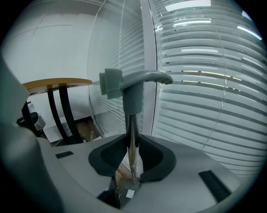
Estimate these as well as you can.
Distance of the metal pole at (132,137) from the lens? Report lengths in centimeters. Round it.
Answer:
9 centimeters.
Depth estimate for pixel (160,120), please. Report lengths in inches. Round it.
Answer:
6 inches.
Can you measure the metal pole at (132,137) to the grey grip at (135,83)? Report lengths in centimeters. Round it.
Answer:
8 centimeters.
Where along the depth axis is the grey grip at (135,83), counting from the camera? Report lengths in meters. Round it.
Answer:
0.06 meters.
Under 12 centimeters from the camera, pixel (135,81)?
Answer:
Yes.
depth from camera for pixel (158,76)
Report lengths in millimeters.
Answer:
68 millimeters.
